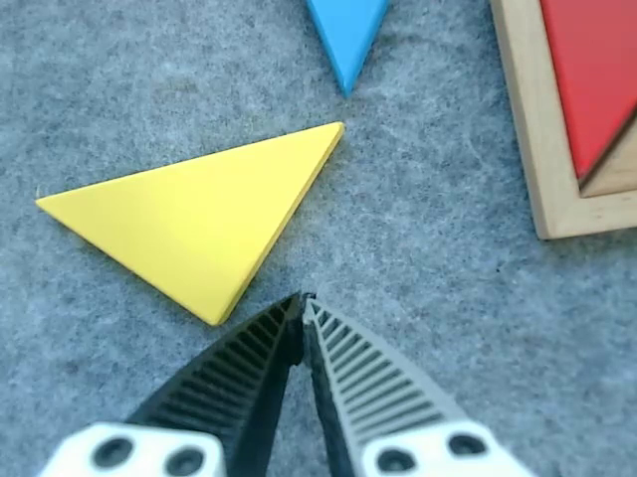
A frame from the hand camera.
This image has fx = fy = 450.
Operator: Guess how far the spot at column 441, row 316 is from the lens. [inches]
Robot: about 4.9 inches
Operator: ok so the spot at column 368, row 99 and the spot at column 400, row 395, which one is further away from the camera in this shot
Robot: the spot at column 368, row 99
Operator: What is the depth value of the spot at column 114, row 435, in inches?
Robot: about 2.8 inches
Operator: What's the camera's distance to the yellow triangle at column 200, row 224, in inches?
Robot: about 4.9 inches
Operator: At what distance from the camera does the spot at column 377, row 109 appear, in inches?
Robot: about 5.1 inches
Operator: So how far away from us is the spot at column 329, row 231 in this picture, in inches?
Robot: about 5.1 inches
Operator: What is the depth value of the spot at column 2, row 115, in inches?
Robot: about 5.6 inches
